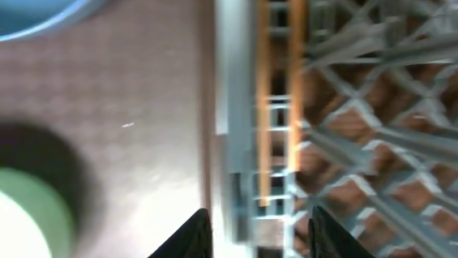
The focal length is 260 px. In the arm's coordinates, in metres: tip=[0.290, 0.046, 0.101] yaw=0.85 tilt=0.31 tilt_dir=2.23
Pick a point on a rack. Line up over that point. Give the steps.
Rack: pixel (231, 70)
Going straight down, the gripper lands at: (253, 212)
Offset right in the picture ≈ -0.009 m
Offset up in the picture ≈ 0.057 m
Picture right, in the arm's axes = (cos(yaw), sin(yaw)) = (cos(0.85), sin(0.85)) = (0.660, 0.751)
Picture up, in the arm's axes = (-sin(yaw), cos(yaw)) = (-0.751, 0.660)
Move = offset right × picture right + offset up × picture up = -0.009 × (0.660, 0.751) + 0.057 × (-0.751, 0.660) = (-0.049, 0.031) m
Goal = tip + move = (0.290, 0.046) + (-0.049, 0.031) = (0.241, 0.077) m
Distance to move = √((-0.049)² + 0.031²) = 0.058 m
Lined up before moving (within 0.02 m)? 0.058 ≥ 0.02, so no
